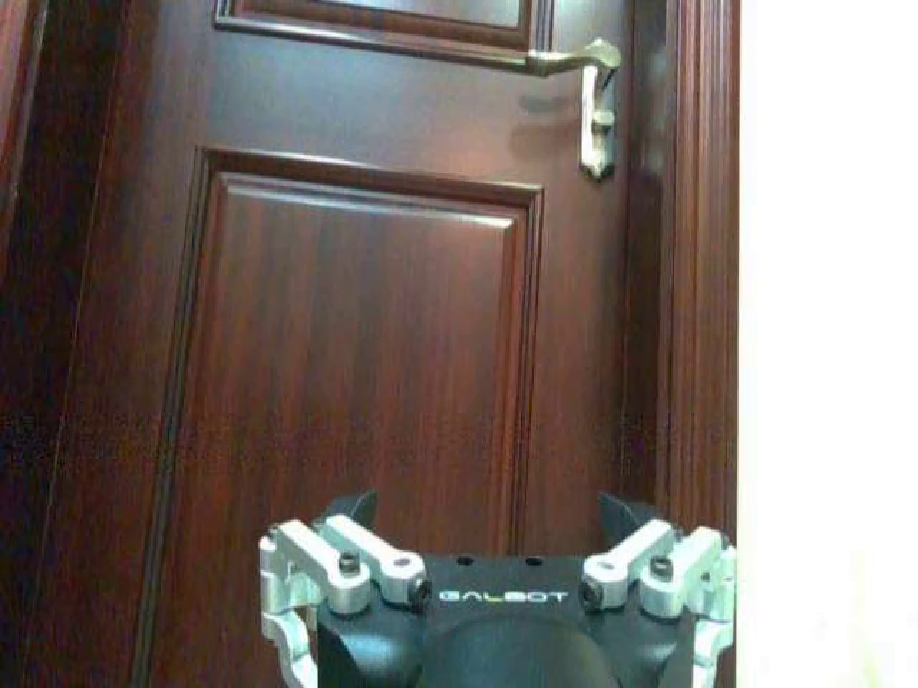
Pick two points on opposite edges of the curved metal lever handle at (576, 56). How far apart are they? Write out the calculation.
Physical size ≈ 11.7 cm
Edge pixels: (528, 61), (620, 53)
Size in pixels = sqrt((620 - 528)^2 + (61 - 53)^2) = 92 px
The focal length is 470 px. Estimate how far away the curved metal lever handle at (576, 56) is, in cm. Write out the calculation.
Depth = focal length * physical size / size in pixels = 470 * 11.7 / 92 = 59.8 cm
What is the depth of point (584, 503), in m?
0.573
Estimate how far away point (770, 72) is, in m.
0.544
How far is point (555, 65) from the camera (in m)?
0.602
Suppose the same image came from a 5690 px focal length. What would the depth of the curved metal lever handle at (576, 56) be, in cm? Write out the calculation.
Depth = focal length * physical size / size in pixels = 5690 * 11.7 / 92 = 723.6 cm
